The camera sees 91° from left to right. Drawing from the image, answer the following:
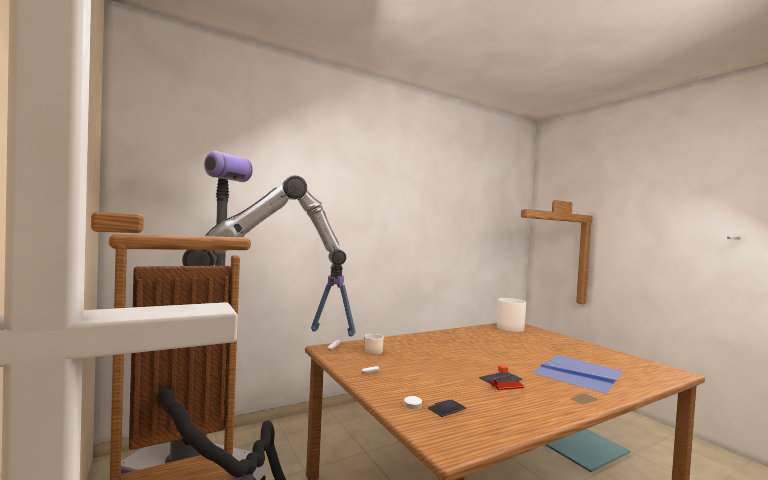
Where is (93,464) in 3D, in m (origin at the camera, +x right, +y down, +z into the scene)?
(-1.640, 1.268, 2.126)

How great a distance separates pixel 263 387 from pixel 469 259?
2100mm

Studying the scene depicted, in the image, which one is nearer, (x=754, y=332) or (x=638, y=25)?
(x=638, y=25)

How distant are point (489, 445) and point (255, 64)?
2563mm

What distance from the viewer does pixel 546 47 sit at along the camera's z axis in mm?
2415

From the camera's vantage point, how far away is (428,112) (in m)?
3.27

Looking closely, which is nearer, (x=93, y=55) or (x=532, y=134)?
(x=93, y=55)

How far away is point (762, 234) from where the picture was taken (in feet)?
8.10

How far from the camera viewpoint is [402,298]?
10.609 feet

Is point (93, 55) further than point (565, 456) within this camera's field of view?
No

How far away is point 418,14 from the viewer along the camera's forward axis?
6.938ft

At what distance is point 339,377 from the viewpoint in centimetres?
167.1

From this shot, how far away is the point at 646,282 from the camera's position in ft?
10.01

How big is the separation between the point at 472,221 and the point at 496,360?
1.82 metres

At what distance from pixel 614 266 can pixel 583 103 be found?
147.9cm

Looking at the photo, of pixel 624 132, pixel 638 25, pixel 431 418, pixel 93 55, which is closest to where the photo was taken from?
pixel 431 418

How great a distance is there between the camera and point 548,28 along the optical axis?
2.19 meters

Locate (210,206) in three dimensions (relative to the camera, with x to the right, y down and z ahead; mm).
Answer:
(-1122, -217, 2434)

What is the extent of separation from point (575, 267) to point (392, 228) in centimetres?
183.5

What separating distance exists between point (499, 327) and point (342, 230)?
4.432ft

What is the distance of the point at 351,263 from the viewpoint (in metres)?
2.97

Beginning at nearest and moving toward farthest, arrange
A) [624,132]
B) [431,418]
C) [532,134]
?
1. [431,418]
2. [624,132]
3. [532,134]

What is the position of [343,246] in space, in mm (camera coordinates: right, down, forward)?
(-315, 51, 2927)
